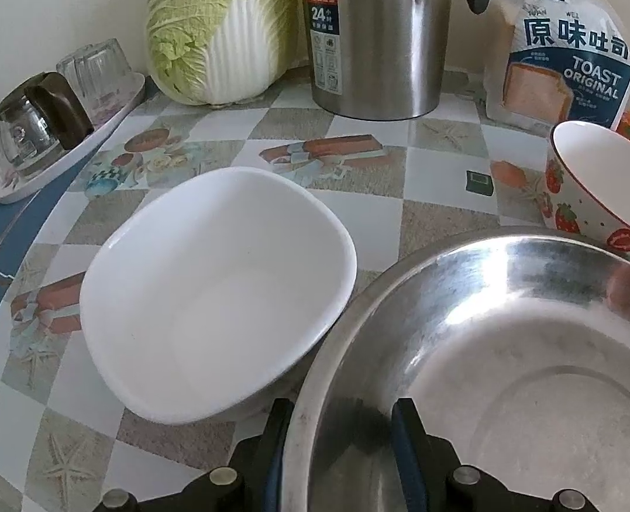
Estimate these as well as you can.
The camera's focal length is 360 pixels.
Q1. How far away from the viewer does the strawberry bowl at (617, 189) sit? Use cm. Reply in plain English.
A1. The depth is 19.2 cm.

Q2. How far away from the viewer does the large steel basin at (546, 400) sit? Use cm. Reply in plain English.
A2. The depth is 12.9 cm.

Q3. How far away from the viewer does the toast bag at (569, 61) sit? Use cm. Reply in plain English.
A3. The depth is 20.8 cm.

